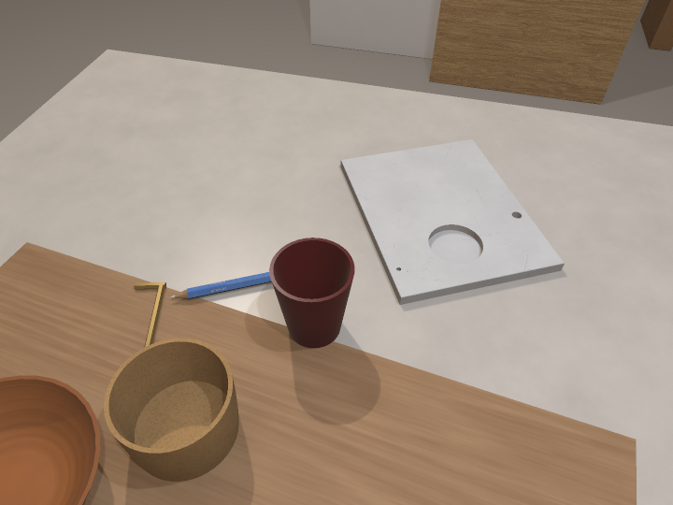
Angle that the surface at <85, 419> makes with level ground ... 61°
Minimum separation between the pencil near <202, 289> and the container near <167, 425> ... 8 centimeters
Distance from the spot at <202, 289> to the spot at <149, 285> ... 5 centimeters
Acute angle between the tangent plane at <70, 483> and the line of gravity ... 56°
